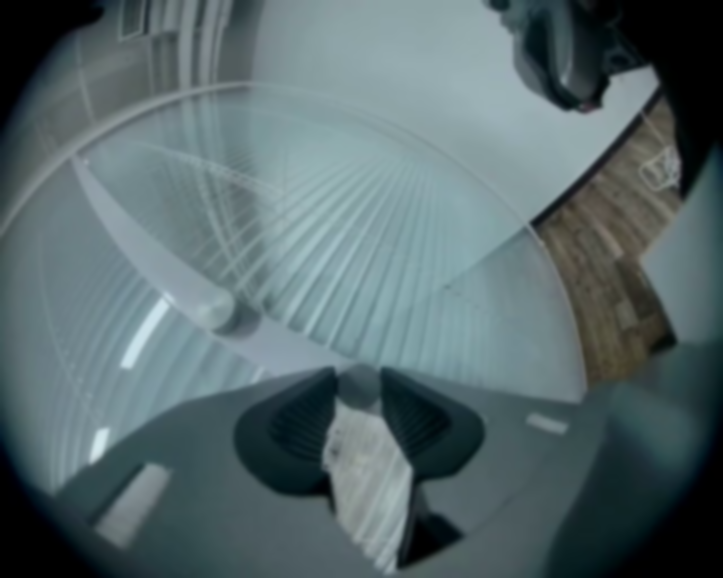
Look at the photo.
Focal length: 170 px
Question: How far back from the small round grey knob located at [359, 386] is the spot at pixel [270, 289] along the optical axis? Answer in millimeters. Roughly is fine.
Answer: 37 mm

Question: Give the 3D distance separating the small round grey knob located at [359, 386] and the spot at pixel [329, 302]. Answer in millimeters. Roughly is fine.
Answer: 76 mm

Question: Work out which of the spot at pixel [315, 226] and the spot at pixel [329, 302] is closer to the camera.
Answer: The spot at pixel [329, 302]

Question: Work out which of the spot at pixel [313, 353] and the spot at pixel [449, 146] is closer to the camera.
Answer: The spot at pixel [313, 353]

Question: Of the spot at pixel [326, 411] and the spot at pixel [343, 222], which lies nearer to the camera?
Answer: The spot at pixel [326, 411]

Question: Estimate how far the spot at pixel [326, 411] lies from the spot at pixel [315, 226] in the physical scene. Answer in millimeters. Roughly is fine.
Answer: 186 mm

